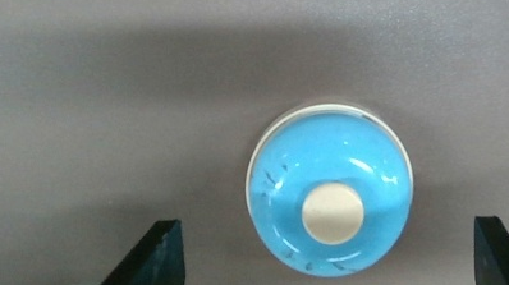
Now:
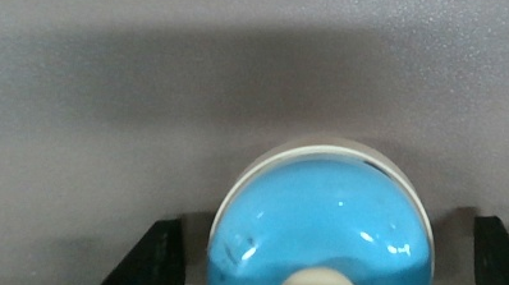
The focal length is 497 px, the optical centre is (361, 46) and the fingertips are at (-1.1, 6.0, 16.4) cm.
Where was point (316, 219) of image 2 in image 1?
[329, 153]
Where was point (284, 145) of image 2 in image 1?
[299, 106]
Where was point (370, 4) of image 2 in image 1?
[366, 0]
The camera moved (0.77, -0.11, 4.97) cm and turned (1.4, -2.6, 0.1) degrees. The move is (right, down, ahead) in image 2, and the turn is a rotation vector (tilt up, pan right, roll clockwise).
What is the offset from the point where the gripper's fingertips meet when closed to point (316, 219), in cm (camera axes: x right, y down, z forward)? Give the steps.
Same point in image 1: (329, 153)
Lens distortion: small
With the camera's turn undone = (329, 153) rotated by (-1.4, 2.6, -0.1) degrees = (352, 166)
Shift in y = 166 - 219 = -53 px
Pixels from centre = 166 - 46 = 120 px
Depth = (focal length * move down - pixels from centre * move ahead) / shift = (497 * (-0.11) - 120 * 4.97) / (-53) = (-54.67 - 596.4) / (-53) = -651.07 / (-53) = 12.3 cm
Right of the camera = (x - centre x) * depth / focal length = (316 - 361) * 12.3 / 497 = -1.1 cm
Down from the camera = (y - centre y) * depth / focal length = (219 - 46) * 12.3 / 497 = 4.3 cm
From the fingertips = (right, down, depth) - fingertips = (-1.1, 4.3, 12.3) - (-1.1, 6.0, 16.4) = (0.0, -1.7, -4.1) cm
Between the fingers? no
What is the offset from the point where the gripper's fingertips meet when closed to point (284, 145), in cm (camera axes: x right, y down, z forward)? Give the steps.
Same point in image 1: (299, 106)
Lens distortion: small
With the camera's turn undone = (299, 106) rotated by (-1.4, 2.6, -0.1) degrees = (322, 118)
Shift in x = 322 - 284 = 38 px
Pixels from centre = 322 - 361 = -39 px
Depth = (focal length * move right - pixels from centre * move ahead) / shift = (497 * 0.77 - (-39) * 4.97) / 38 = (382.69 - (-193.83)) / 38 = 576.52 / 38 = 15.2 cm
Right of the camera = (x - centre x) * depth / focal length = (284 - 361) * 15.2 / 497 = -2.4 cm
Down from the camera = (y - centre y) * depth / focal length = (145 - 46) * 15.2 / 497 = 3.0 cm
From the fingertips = (right, down, depth) - fingertips = (-2.4, 3.0, 15.2) - (-1.1, 6.0, 16.4) = (-1.3, -3.0, -1.2) cm
Between the fingers? no
